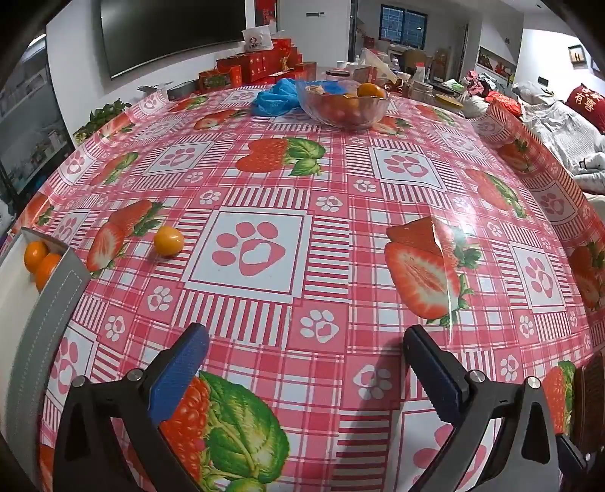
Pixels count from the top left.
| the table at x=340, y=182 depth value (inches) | 7.5 |
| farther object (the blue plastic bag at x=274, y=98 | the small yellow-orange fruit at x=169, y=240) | blue plastic bag |
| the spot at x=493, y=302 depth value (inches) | 4.8 |
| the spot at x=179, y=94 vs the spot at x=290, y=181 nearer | spot at x=290, y=181 |
